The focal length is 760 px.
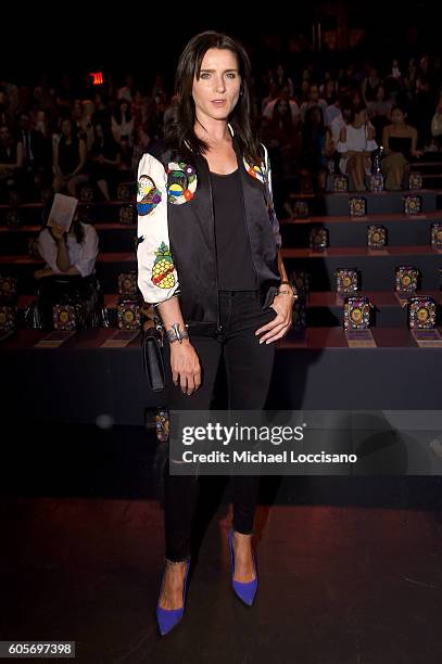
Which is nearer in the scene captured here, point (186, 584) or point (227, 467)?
point (186, 584)

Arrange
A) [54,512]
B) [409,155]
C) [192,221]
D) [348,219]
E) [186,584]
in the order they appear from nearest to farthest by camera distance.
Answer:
[192,221] < [186,584] < [54,512] < [348,219] < [409,155]

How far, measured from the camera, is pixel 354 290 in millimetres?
4078

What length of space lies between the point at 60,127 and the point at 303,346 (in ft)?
13.8

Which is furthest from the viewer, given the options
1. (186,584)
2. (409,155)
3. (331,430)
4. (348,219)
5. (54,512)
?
(409,155)

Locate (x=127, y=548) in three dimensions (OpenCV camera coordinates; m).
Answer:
(-0.29, 0.66, 2.31)

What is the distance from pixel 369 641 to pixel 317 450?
1.14 meters

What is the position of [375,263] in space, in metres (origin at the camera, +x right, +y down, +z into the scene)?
(0.94, -0.42, 4.61)

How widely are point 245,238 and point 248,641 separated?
1.00 meters

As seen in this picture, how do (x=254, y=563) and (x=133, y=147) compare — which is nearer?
(x=254, y=563)

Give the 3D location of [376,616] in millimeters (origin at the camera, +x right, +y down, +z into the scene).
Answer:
(403, 740, 1964)

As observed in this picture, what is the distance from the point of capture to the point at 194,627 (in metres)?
1.95

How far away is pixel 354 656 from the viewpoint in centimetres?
182

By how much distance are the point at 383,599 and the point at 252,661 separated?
43 cm

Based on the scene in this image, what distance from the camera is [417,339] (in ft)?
10.5

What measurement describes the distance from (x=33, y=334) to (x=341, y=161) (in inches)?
157

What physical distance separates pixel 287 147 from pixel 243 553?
493 cm

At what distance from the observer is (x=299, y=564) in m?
2.21

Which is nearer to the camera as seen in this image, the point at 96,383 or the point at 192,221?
the point at 192,221

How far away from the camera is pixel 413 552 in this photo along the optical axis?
7.36 ft

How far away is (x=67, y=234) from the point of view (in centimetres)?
416

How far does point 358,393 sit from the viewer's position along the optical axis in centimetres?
318

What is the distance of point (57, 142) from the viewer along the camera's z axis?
6.46 m
